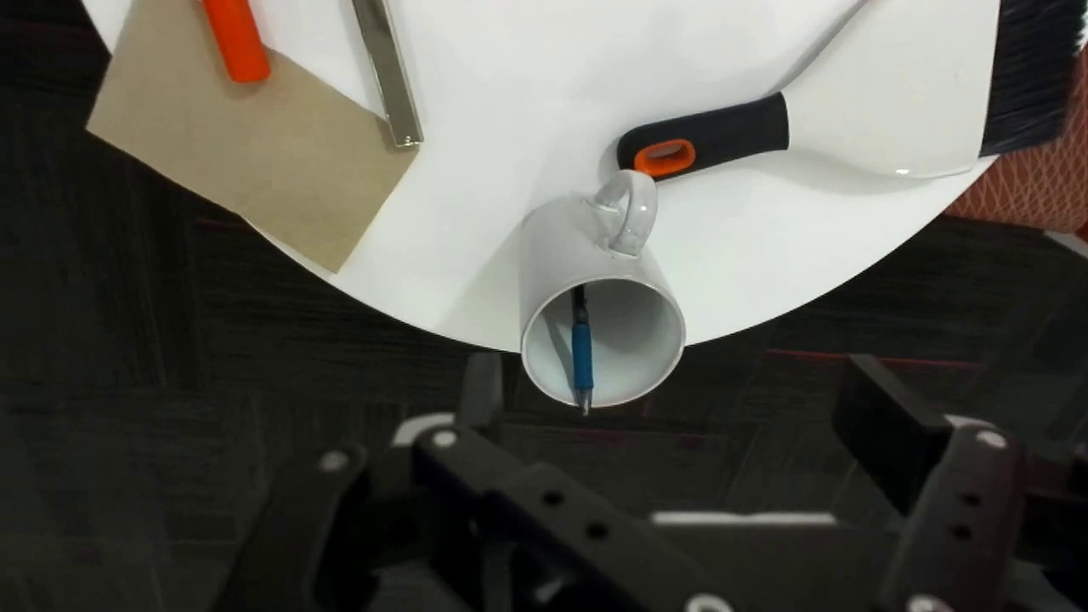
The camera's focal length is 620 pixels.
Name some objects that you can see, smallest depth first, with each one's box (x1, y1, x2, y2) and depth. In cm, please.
1. orange marker: [203, 0, 270, 82], 34.1 cm
2. blue pen: [571, 285, 594, 416], 34.9 cm
3. white mug: [520, 170, 685, 407], 37.7 cm
4. brown sandpaper sheet: [88, 0, 416, 271], 39.1 cm
5. white brush: [617, 0, 1085, 180], 39.2 cm

